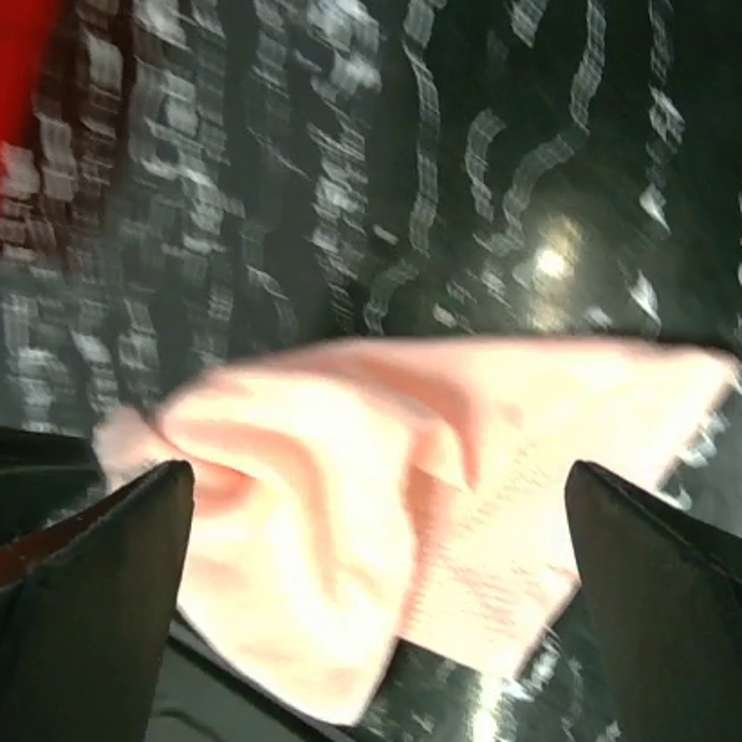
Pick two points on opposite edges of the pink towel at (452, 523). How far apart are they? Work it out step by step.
Actual size ≈ 17.2 cm
Edges: (396, 340), (498, 673)
Size in the image = √((498 − 396)² + (673 − 340)²) = 348 px
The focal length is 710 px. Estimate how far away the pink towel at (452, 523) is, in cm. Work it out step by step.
Distance from the camera = focal length × actual size ÷ size in the image = 710 × 17.2 ÷ 348 = 35.1 cm
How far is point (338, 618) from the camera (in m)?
0.39
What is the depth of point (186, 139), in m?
0.39
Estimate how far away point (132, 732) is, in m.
0.12
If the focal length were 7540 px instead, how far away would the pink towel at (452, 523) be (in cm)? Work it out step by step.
Distance from the camera = focal length × actual size ÷ size in the image = 7540 × 17.2 ÷ 348 = 372.7 cm
